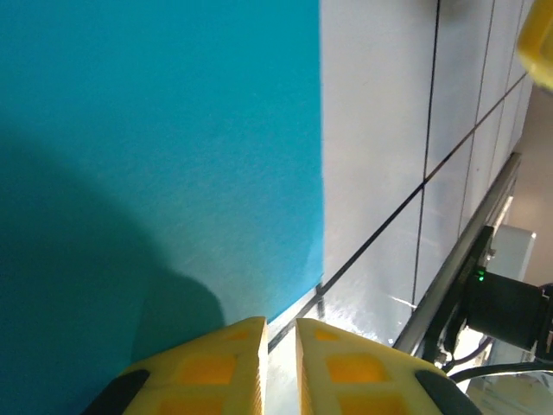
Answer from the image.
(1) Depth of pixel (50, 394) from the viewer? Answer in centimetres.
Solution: 5.7 centimetres
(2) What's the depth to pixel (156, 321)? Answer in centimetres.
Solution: 7.0 centimetres
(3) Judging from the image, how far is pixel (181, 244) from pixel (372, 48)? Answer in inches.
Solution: 3.5 inches
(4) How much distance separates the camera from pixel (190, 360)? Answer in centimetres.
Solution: 7.0 centimetres
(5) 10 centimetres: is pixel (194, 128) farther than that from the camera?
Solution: No
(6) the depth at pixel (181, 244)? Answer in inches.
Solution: 2.8 inches
